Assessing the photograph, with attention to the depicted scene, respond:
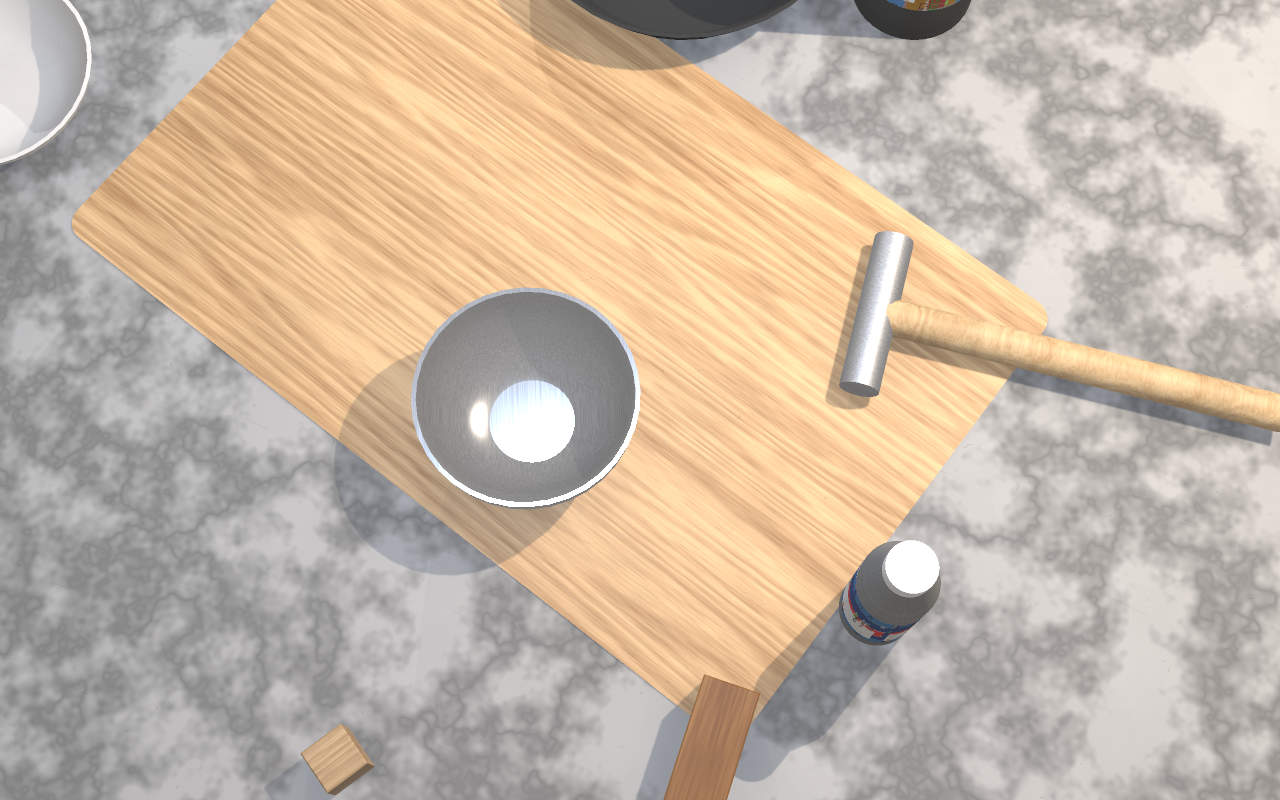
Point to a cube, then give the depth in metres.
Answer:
(337, 759), 0.963 metres

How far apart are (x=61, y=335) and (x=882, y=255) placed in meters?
0.557

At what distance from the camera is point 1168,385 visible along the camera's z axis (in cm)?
103.5

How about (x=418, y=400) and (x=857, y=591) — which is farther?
(x=418, y=400)

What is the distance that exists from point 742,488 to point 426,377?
0.716 ft

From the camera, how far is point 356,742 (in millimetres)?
983

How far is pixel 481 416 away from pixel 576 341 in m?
0.081

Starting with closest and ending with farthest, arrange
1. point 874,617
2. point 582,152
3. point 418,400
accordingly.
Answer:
1. point 874,617
2. point 418,400
3. point 582,152

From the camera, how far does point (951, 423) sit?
3.457ft

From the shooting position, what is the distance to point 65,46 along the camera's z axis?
1.119 m

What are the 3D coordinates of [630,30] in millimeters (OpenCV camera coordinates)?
(-7, -260, 1113)

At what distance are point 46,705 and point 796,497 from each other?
1.631ft

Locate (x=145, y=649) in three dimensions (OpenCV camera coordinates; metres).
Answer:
(-0.316, 0.160, 1.012)

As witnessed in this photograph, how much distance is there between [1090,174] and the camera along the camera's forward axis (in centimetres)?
110.6

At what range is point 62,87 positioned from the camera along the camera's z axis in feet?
3.676

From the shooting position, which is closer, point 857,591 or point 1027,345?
point 857,591

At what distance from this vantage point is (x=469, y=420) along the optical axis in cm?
104.6

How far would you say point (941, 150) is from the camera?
3.648 ft

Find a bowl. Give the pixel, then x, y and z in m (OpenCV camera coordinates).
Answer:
[525,398], at (-0.076, -0.001, 1.055)
